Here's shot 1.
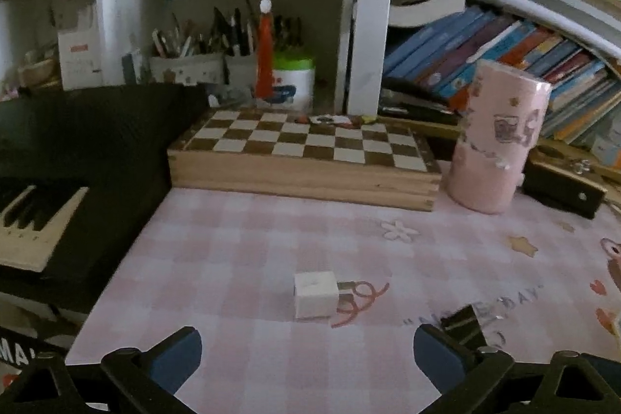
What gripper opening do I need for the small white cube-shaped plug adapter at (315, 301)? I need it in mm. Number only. 30
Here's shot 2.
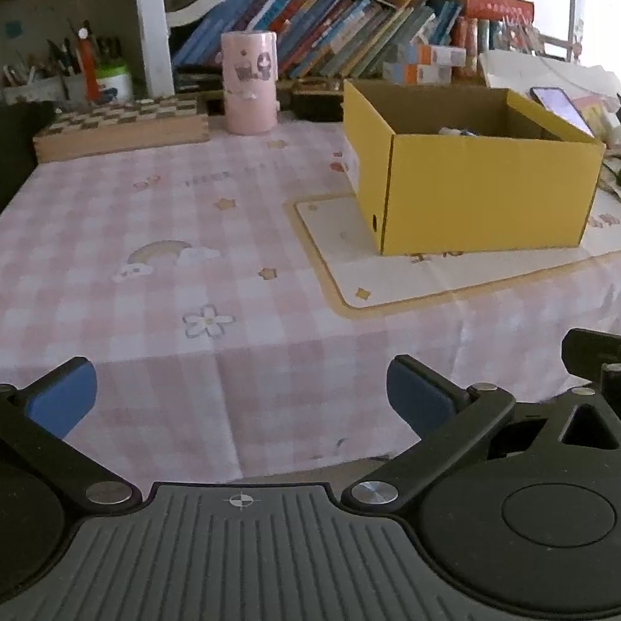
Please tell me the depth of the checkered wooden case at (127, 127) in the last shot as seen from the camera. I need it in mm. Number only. 670
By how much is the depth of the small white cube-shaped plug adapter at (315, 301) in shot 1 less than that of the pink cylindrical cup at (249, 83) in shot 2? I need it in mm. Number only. 423
